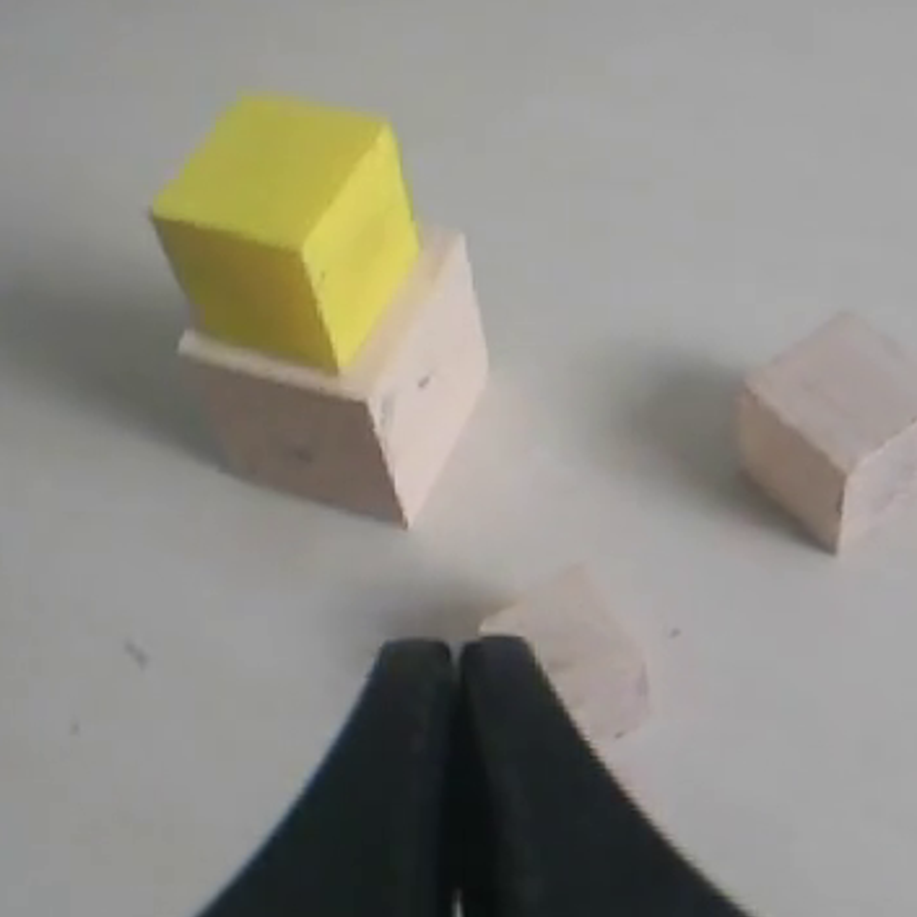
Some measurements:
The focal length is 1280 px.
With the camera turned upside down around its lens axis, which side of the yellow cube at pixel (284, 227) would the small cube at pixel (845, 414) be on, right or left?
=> left
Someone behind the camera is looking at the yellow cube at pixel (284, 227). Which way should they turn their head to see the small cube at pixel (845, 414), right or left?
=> right
